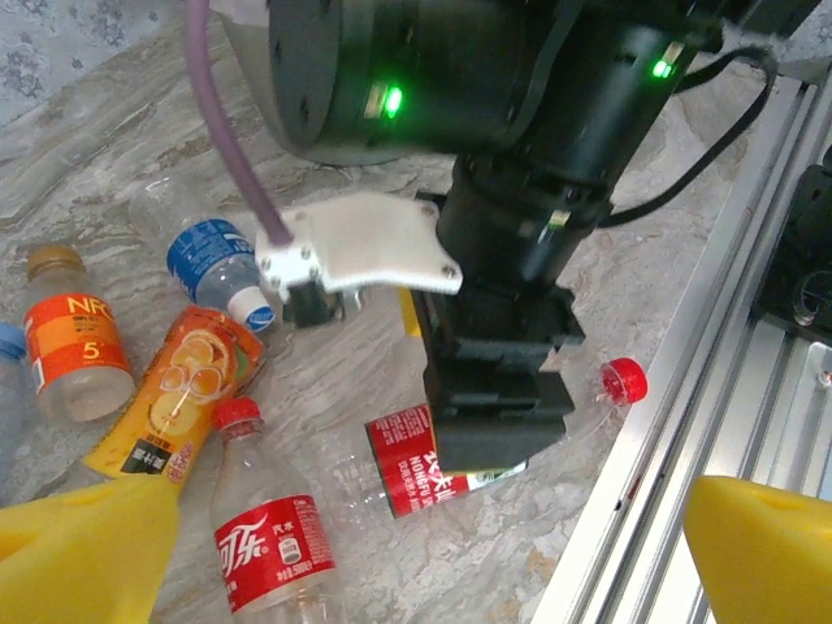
jaw tip to the rail at 729,390 distance (inches) ... 15
range to the red-labelled bottle at 411,479 (inches) ... 12
